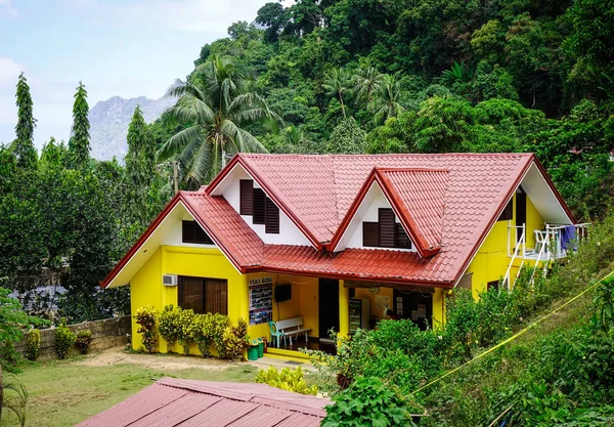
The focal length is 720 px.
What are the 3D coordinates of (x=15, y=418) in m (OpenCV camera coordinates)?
(-6.18, 4.34, 15.30)

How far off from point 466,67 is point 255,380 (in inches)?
1789

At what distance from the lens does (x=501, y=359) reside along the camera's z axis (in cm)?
1123

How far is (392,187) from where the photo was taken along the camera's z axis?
17938mm

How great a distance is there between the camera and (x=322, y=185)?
21.3 meters

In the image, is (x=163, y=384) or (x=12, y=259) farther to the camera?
(x=12, y=259)

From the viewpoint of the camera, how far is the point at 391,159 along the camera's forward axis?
70.5 feet

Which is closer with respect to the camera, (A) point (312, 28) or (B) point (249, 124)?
(B) point (249, 124)

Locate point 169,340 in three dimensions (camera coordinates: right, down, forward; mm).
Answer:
(-3958, 3649, 20734)

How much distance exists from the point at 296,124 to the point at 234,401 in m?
51.7

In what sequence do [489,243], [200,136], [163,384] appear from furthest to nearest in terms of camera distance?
1. [200,136]
2. [489,243]
3. [163,384]

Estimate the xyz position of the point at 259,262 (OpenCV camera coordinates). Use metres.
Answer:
(-1.30, 1.34, 19.64)

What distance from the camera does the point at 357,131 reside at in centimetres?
4122

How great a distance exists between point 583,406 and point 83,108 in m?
42.6

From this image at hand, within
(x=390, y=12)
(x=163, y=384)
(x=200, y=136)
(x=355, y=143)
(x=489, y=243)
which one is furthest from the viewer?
(x=390, y=12)

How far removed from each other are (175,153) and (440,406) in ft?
75.8

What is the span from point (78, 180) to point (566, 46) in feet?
52.6

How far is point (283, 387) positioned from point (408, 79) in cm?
4800

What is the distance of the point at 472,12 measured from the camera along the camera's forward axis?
56844 mm

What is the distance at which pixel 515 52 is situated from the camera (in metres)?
47.2

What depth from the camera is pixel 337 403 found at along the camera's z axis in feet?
25.4

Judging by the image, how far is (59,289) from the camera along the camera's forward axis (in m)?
29.9

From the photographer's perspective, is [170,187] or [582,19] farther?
[170,187]
